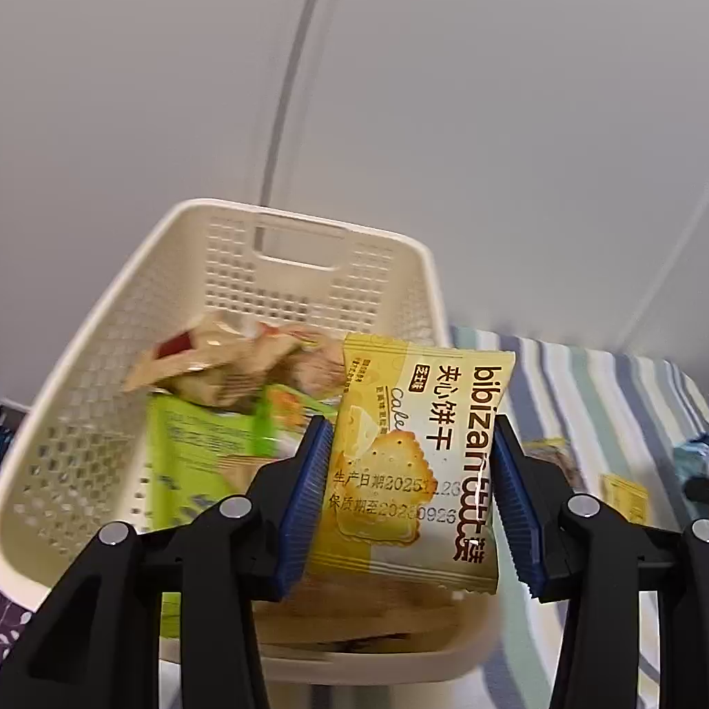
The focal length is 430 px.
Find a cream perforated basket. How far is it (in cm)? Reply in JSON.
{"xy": [75, 470], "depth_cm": 14.8}
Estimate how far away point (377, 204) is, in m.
0.35
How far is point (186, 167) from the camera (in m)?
0.31
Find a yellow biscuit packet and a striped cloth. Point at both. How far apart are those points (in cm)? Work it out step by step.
Yellow biscuit packet: at (408, 477), depth ≈ 9.9 cm
Striped cloth: at (623, 411), depth ≈ 42.8 cm
Offset in the image plane ≈ 25.2 cm
Depth offset = 42.8 - 9.9 = 32.9 cm
Total distance = √(offset in the image plane² + depth offset²) = √(25.2² + 32.9²) = 41.4 cm
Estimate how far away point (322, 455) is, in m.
0.10
